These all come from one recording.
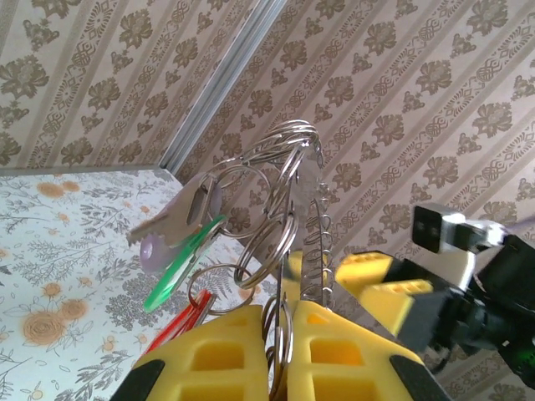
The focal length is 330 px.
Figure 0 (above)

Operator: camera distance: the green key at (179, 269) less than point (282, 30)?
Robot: yes
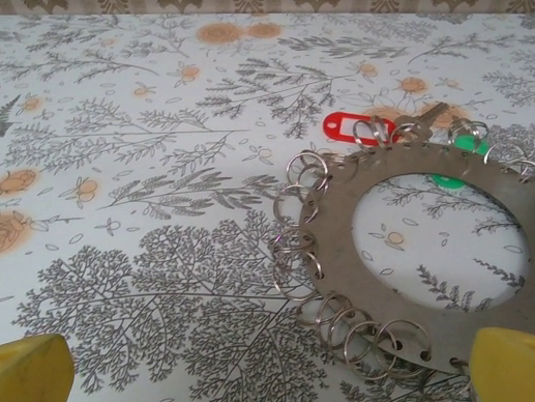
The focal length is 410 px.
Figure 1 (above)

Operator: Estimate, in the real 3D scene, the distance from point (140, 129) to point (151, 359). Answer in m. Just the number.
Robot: 0.158
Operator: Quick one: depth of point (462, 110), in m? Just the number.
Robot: 0.281
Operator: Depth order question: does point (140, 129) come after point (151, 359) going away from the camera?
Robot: yes
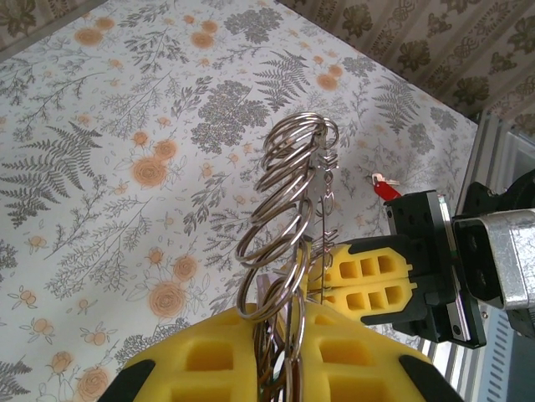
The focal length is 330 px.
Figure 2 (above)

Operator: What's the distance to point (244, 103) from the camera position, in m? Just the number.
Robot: 0.538
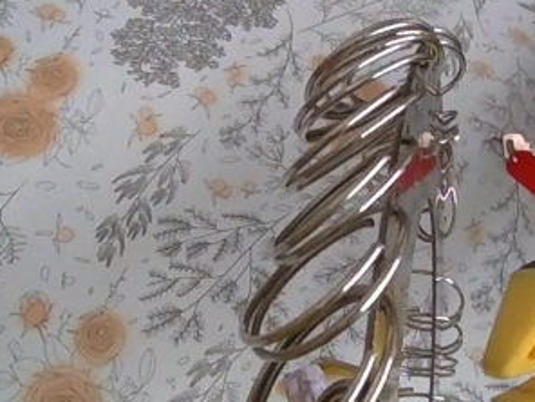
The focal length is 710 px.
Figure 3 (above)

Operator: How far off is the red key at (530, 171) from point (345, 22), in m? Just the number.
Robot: 0.180
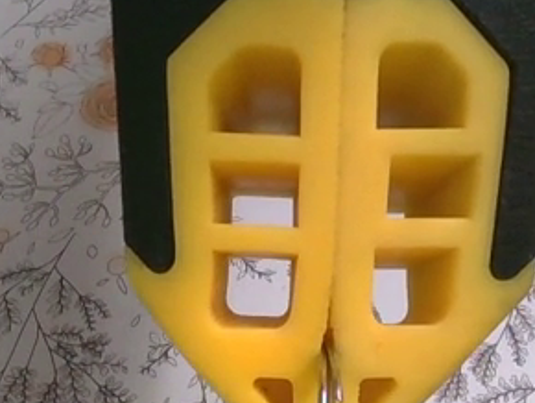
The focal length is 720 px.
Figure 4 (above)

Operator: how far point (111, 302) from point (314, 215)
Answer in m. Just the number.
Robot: 0.216
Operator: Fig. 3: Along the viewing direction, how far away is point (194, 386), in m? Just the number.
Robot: 0.405
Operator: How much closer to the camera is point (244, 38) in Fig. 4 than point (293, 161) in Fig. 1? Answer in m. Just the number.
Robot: 0.164
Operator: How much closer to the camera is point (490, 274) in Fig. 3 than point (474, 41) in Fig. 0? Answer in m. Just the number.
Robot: 0.151
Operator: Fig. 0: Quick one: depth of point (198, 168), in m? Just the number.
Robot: 0.911
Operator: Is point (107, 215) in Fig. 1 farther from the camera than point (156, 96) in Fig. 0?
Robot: no
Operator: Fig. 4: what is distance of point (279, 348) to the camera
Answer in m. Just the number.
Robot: 0.090
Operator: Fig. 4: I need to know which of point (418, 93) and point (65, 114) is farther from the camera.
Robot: point (65, 114)
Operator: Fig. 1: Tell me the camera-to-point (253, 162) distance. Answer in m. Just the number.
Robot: 0.249
